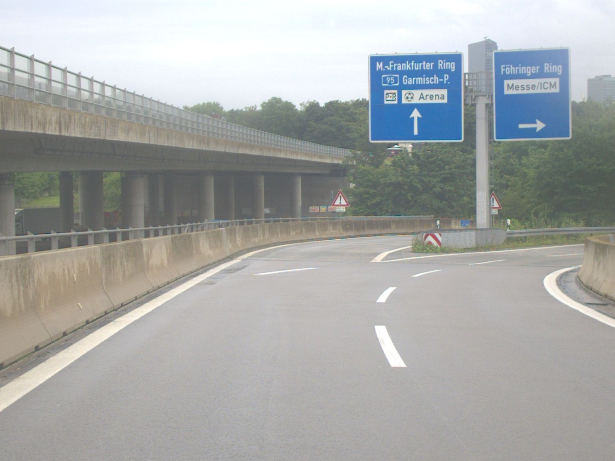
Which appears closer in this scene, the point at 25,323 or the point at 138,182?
the point at 25,323

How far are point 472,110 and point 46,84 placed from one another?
39191mm

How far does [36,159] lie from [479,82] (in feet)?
90.2

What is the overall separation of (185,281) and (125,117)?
48.9 ft

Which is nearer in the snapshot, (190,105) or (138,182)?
(190,105)

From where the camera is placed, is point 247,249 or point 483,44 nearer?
point 247,249

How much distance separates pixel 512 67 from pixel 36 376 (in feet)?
193

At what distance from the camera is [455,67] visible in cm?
7135

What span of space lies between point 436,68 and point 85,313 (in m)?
54.5

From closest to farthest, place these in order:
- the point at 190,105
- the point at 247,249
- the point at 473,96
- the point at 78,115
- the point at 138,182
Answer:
the point at 78,115 → the point at 247,249 → the point at 190,105 → the point at 473,96 → the point at 138,182

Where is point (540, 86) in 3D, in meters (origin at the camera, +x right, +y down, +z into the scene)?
(11.09, -6.83, 70.09)

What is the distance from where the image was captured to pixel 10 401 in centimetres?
1186

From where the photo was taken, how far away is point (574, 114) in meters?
69.6

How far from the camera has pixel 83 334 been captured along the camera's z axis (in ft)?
59.8

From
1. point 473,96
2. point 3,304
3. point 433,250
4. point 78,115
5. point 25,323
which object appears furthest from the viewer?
point 473,96

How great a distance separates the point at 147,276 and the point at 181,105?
1430 inches

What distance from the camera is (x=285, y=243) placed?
228ft

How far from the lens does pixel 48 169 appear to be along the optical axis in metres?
52.7

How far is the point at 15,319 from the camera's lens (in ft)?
47.7

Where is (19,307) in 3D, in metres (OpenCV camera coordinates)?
(-2.93, 0.78, 14.88)

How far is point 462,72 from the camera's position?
71.3 meters

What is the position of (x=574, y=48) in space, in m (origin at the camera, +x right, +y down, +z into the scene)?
(12.59, -8.55, 69.45)

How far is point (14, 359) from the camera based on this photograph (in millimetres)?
13811
